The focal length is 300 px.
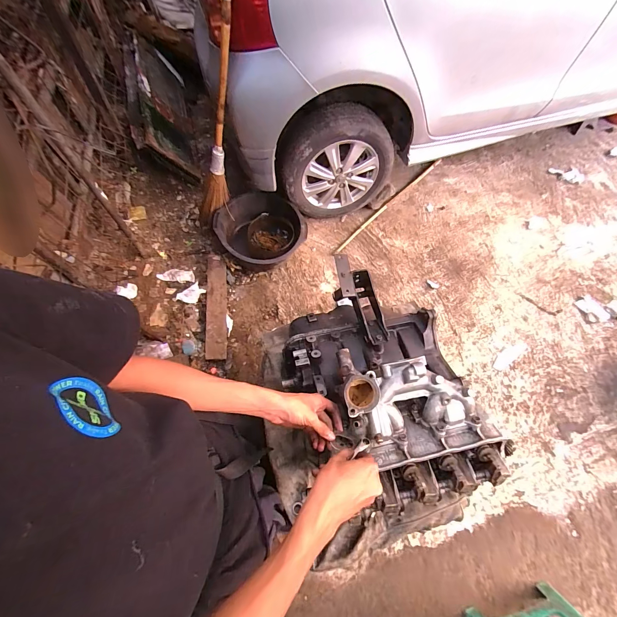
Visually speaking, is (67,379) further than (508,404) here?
No

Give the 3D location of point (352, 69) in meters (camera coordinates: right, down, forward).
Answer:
(0.161, -0.875, 1.100)

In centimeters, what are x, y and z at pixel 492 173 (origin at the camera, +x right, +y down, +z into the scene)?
(111.2, -81.4, 181.7)

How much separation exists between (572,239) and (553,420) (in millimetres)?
993

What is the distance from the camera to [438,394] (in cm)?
54.7

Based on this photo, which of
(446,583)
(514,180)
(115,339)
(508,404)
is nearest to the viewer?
(115,339)

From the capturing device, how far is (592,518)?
111.8cm

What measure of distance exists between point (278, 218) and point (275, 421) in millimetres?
1317

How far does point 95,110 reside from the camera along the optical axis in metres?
1.365

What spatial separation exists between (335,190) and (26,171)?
1.241 m

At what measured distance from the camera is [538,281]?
5.093 feet

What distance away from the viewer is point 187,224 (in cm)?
165.8

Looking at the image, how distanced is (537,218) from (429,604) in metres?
1.880

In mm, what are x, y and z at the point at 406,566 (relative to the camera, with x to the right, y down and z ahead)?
(360, 949, 1108)

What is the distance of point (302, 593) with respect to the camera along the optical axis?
110.2cm

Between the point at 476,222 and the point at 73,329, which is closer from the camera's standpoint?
the point at 73,329

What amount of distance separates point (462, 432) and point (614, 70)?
69.57 inches

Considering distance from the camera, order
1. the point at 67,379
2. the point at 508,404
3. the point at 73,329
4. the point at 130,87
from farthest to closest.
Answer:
1. the point at 130,87
2. the point at 508,404
3. the point at 73,329
4. the point at 67,379

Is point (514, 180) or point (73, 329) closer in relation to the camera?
point (73, 329)

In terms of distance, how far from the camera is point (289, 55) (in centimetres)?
102.6

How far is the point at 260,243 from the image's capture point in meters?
1.582

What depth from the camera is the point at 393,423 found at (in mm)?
547

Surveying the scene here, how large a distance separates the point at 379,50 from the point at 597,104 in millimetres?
1183
